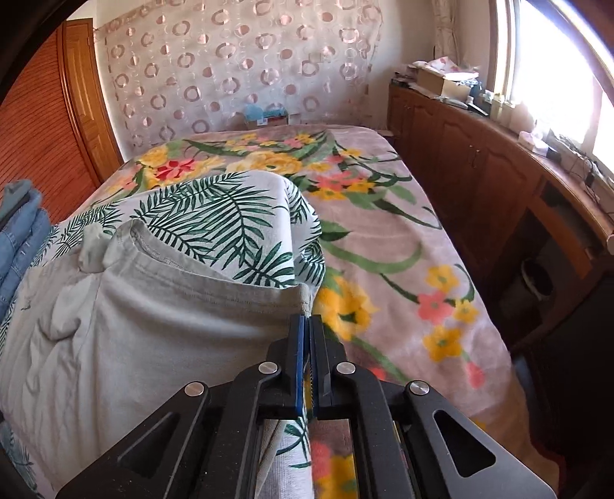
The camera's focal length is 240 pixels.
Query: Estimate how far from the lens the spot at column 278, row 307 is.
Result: 0.148 m
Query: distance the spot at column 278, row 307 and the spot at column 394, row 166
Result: 0.851 m
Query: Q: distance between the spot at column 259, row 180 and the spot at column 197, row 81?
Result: 1.779 m
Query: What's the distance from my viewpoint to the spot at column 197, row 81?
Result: 1.268 m
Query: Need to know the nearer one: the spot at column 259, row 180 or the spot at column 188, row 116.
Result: the spot at column 259, row 180
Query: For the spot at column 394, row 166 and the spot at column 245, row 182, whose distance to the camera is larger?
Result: the spot at column 394, row 166
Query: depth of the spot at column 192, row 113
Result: 1.450 m
